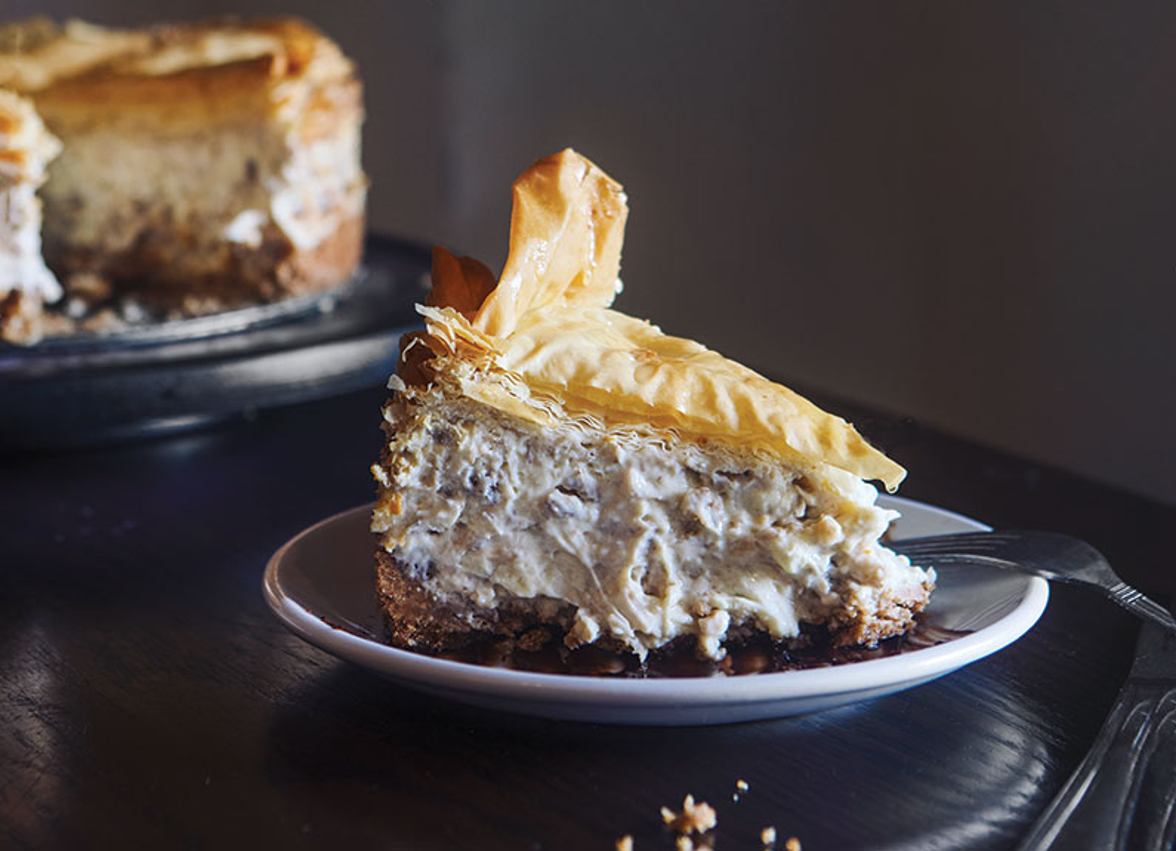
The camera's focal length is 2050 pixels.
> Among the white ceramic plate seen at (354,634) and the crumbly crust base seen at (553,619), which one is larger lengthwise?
the white ceramic plate
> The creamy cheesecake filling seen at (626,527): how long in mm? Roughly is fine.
roughly 121 mm
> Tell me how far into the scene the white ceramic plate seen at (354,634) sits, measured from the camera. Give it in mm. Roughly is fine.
roughly 432 mm
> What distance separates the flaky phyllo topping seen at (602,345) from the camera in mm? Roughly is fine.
roughly 460 mm
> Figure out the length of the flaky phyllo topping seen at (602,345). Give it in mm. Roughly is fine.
roughly 113 mm
